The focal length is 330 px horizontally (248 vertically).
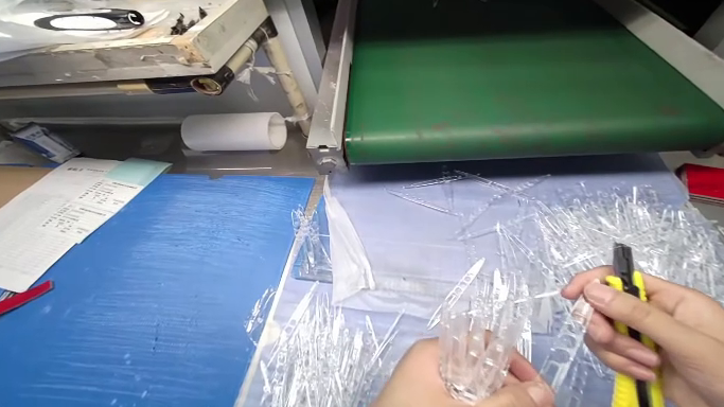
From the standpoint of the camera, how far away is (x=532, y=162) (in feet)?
1.673

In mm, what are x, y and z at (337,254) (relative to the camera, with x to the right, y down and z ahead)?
(-32, 84, 456)

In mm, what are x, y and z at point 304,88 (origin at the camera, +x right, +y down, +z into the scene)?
(-94, -249, 511)

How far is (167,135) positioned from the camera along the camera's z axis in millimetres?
674

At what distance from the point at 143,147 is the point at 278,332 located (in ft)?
1.878

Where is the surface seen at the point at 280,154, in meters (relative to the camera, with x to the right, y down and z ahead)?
(-0.147, -0.117, 0.586)

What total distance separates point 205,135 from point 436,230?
44.0 cm

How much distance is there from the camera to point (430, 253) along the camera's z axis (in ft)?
1.453

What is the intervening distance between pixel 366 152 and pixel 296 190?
0.187m

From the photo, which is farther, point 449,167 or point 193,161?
point 193,161

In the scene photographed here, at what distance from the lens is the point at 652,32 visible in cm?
41.7

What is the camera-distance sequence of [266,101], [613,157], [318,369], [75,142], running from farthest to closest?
[75,142] > [266,101] > [613,157] > [318,369]

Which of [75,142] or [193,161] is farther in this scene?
[75,142]

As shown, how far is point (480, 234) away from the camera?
45.0 centimetres

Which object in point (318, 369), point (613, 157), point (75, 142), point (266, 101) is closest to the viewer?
point (318, 369)

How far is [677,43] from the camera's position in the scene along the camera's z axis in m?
0.390

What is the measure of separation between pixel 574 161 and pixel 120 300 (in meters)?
0.685

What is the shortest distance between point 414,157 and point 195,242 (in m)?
0.360

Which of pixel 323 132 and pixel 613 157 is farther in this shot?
pixel 613 157

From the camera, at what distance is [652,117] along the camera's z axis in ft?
1.225

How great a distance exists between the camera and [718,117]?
36.6cm

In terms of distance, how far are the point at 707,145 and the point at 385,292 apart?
43.3 cm

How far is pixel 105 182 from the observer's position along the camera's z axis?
0.612 m
